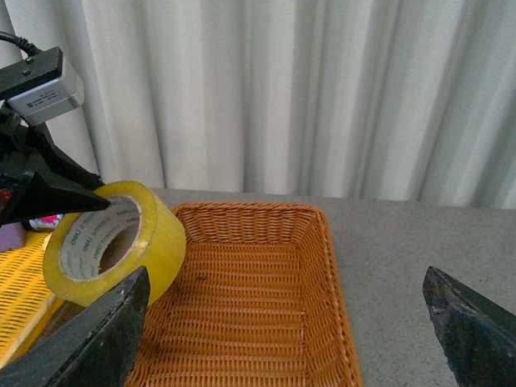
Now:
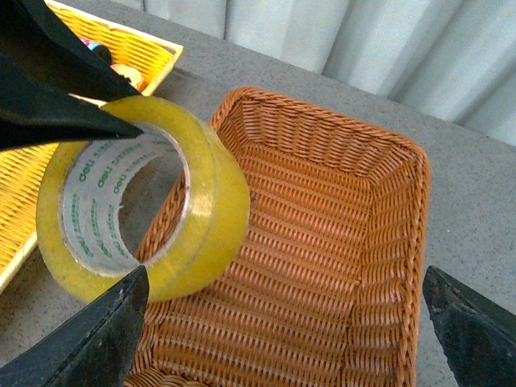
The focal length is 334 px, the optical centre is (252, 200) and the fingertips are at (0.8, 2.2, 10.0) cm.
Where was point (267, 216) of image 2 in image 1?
[219, 286]
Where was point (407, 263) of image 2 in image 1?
[328, 277]
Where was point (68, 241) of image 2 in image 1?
[66, 273]
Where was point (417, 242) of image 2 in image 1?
[330, 262]
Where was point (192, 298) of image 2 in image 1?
[167, 359]
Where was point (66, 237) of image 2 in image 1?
[65, 271]
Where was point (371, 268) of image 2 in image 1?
[308, 298]
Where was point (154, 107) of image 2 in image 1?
[115, 184]
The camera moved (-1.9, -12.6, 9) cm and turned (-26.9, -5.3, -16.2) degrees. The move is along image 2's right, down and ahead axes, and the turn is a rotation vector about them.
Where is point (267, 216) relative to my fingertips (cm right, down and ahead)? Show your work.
Match in image 1: (219, 286)
Lens distortion: small
Corrected for the turn = (219, 286) rotated by (26.9, 5.3, 16.2) degrees = (250, 120)
Shift in y = 120 - 216 = -96 px
Pixels from centre = 120 - 200 = -80 px
Depth = (focal length × move down - pixels from centre × move ahead) / shift = (334 × (-12.6) - (-80) × 9) / (-96) = (-4208.4 - (-720)) / (-96) = -3488.4 / (-96) = 36.3 cm
Right of the camera = (x - centre x) × depth / focal length = (267 - 252) × 36.3 / 334 = 1.6 cm
Down from the camera = (y - centre y) × depth / focal length = (216 - 200) × 36.3 / 334 = 1.7 cm
Offset = (right, down, depth) - fingertips = (1.6, 1.7, 36.3) - (0.8, 2.2, 10.0) = (0.8, -0.5, 26.3) cm
Between the fingers? no
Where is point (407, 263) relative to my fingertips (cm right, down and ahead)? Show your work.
Match in image 1: (328, 277)
Lens distortion: small
Corrected for the turn = (328, 277) rotated by (26.9, 5.3, 16.2) degrees = (358, 142)
Shift in y = 142 - 263 = -121 px
Pixels from centre = 142 - 200 = -58 px
Depth = (focal length × move down - pixels from centre × move ahead) / shift = (334 × (-12.6) - (-58) × 9) / (-121) = (-4208.4 - (-522)) / (-121) = -3686.4 / (-121) = 30.5 cm
Right of the camera ≈ 14.3 cm
Down from the camera ≈ 5.8 cm
Offset = (right, down, depth) - fingertips = (14.3, 5.8, 30.5) - (0.8, 2.2, 10.0) = (13.5, 3.6, 20.5) cm
Between the fingers? no
